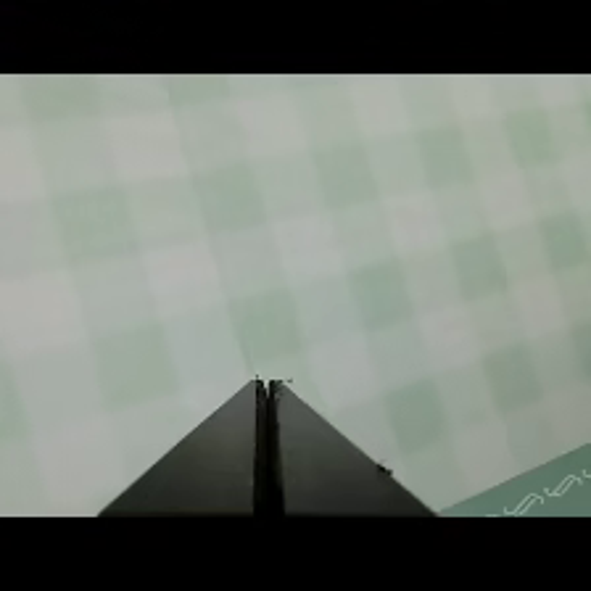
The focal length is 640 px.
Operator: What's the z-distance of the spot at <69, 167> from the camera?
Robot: 33.0 cm.
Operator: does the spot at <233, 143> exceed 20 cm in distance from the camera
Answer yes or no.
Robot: Yes.
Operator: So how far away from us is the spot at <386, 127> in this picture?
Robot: 40.3 cm.
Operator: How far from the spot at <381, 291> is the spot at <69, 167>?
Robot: 19.1 cm.
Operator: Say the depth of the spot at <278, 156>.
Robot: 37.3 cm.
